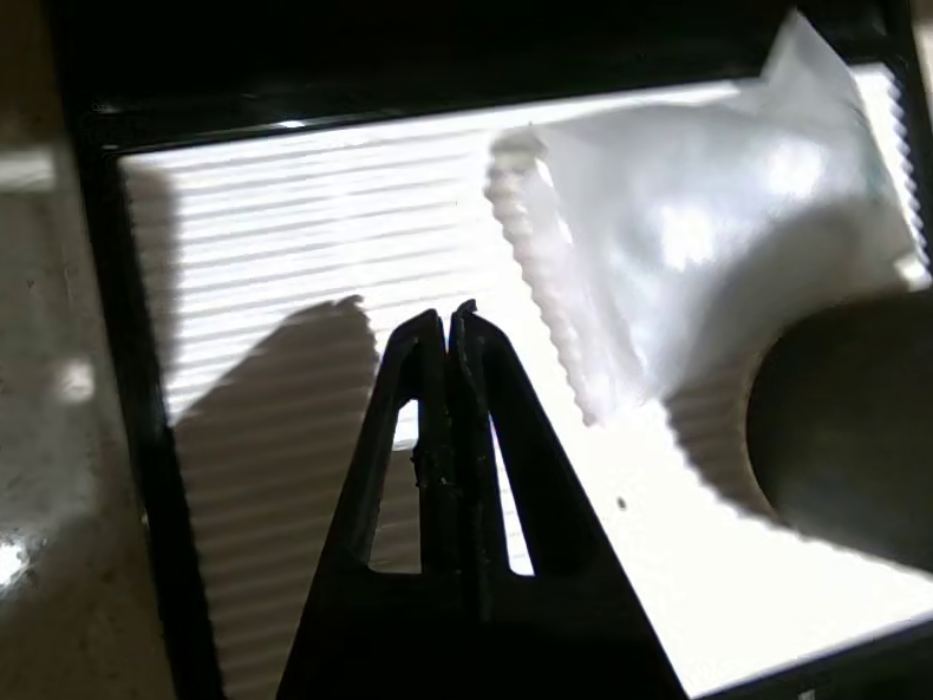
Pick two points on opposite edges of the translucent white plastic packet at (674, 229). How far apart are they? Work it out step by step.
Actual size ≈ 8.5 cm
Edges: (533, 290), (876, 143)
Apparent size = √((876 − 533)² + (290 − 143)²) = 373 px
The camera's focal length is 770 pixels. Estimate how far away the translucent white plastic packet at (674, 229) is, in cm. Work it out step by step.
Depth = focal length × actual size / apparent size = 770 × 8.5 / 373 = 17.5 cm
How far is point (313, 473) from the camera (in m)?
0.16
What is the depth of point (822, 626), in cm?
18.6
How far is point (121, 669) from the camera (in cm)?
21.1
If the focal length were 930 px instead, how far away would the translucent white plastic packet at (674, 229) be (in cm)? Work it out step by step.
Depth = focal length × actual size / apparent size = 930 × 8.5 / 373 = 21.2 cm
